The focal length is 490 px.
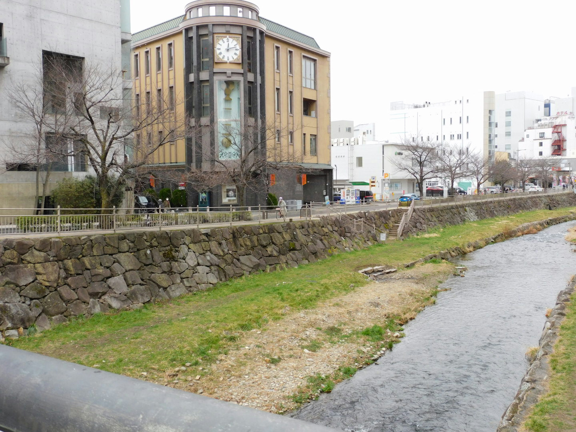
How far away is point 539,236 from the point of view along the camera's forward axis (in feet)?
145

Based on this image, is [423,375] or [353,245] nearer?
[423,375]

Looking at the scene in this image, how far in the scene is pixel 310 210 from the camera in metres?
31.6

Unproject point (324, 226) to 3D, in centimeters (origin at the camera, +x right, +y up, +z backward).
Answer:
(235, -67, -3134)

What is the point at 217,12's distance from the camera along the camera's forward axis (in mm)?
41031

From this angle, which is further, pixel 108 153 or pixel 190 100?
pixel 190 100

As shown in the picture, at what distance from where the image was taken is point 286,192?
1816 inches

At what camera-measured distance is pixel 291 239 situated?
27.5m

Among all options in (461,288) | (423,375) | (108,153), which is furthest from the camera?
(108,153)

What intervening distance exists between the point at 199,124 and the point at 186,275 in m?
23.0

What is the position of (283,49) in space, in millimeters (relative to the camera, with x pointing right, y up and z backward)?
(-419, 15728, -46031)

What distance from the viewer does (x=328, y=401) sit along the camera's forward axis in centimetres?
1155

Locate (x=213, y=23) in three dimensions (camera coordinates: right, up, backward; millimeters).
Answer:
(-6228, 16096, -40781)

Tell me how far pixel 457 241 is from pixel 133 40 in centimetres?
3634

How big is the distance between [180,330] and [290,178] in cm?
3228

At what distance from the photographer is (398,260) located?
29422 mm

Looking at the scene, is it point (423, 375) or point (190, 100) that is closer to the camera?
point (423, 375)

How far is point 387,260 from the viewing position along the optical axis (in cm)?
2898

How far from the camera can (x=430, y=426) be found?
1021cm

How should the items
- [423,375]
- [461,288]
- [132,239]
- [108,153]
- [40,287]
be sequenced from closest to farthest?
[423,375] < [40,287] < [132,239] < [461,288] < [108,153]

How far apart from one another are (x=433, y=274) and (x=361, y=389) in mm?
15513

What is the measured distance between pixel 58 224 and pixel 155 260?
3923 mm

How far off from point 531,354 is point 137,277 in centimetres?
1349
